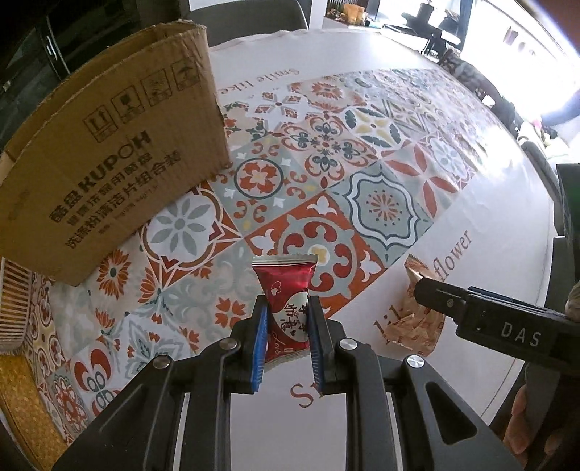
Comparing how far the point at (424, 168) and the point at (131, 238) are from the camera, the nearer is the point at (131, 238).
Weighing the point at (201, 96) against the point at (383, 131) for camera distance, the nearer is the point at (201, 96).
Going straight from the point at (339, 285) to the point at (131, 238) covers 209 millimetres.
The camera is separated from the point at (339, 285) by 187 millimetres.
